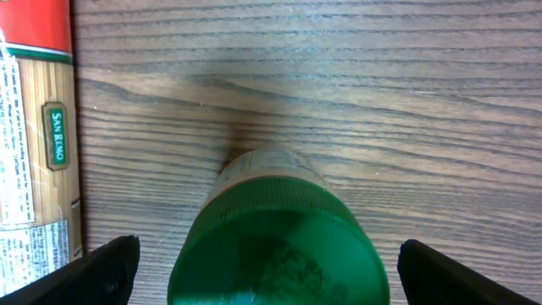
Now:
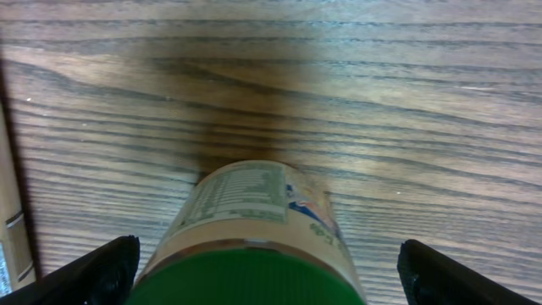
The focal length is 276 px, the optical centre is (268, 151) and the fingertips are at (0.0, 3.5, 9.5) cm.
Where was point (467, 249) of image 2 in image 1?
[434, 219]
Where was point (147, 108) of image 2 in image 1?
[185, 112]
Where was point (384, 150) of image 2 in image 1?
[363, 139]
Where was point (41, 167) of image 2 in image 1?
[98, 161]
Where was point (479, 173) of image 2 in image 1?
[435, 156]
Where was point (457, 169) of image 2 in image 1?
[419, 153]
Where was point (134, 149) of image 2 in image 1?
[172, 144]
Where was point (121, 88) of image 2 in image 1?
[166, 97]
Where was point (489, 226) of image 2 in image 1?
[448, 199]
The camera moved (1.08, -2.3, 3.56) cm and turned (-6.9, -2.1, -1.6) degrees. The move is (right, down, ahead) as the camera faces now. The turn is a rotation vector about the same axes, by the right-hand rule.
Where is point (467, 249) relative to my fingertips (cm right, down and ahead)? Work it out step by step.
In image 1: (434, 219)
Lens distortion: small
With the camera's turn undone = (434, 219) rotated by (6.9, 2.1, 1.6) degrees = (442, 190)
Parallax in y = 190 - 249 = -59 px
Pixels from centre = 190 - 151 = 39 px
Depth = (focal length × move down - pixels from centre × move ahead) / parallax = (276 × (-2.3) - 39 × 3.56) / (-59) = (-634.8 - 138.84) / (-59) = -773.64 / (-59) = 13.1 cm
Right of the camera ≈ 9.6 cm
Down from the camera ≈ 4.7 cm
Offset = (right, down, depth) - fingertips = (9.6, 4.7, 13.1) - (0.0, 3.5, 9.5) = (9.6, 1.2, 3.6) cm
Between the fingers? no
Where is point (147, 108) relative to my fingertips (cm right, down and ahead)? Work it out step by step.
In image 1: (185, 112)
Lens distortion: small
With the camera's turn undone = (185, 112) rotated by (6.9, 2.1, 1.6) degrees = (196, 76)
Parallax in x = 196 - 147 = 49 px
Pixels from centre = 196 - 268 = -72 px
Depth = (focal length × move right - pixels from centre × move ahead) / parallax = (276 × 1.08 - (-72) × 3.56) / 49 = (298.08 - (-256.32)) / 49 = 554.4 / 49 = 11.3 cm
Right of the camera = (x - centre x) × depth / focal length = (147 - 268) × 11.3 / 276 = -5.0 cm
Down from the camera = (y - centre y) × depth / focal length = (108 - 151) × 11.3 / 276 = -1.8 cm
Offset = (right, down, depth) - fingertips = (-5.0, -1.8, 11.3) - (0.0, 3.5, 9.5) = (-5.0, -5.3, 1.8) cm
Between the fingers? no
